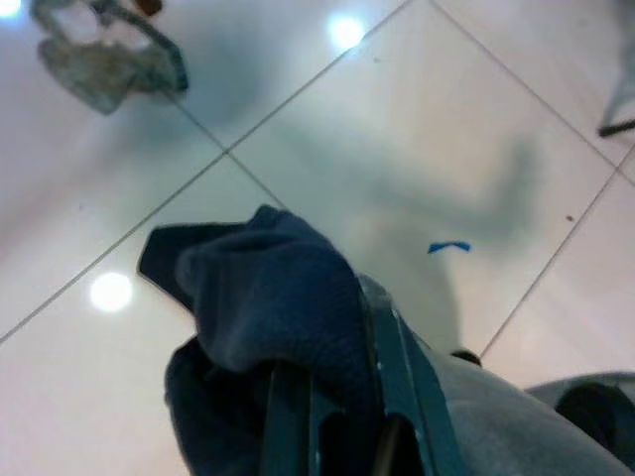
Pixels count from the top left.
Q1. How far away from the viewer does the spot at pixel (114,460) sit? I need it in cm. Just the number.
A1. 58.6

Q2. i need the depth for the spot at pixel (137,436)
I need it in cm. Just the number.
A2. 59.7

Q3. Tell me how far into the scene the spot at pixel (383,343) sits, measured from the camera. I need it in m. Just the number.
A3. 0.075

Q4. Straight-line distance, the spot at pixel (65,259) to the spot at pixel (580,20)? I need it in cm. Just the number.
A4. 119.5

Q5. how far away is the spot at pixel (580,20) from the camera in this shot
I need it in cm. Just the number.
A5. 95.0

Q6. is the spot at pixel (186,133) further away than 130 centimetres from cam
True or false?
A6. False

